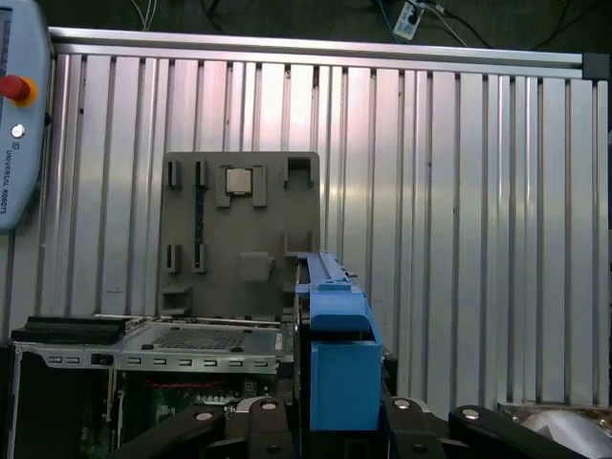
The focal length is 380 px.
Depth estimate for the spot at pixel [585, 49], please.
142.5 cm

The spot at pixel [259, 108] is how far from the spot at pixel [390, 232]?
24.8 cm

What's the distance to the spot at pixel [259, 108] from the camera position?
52.2 cm

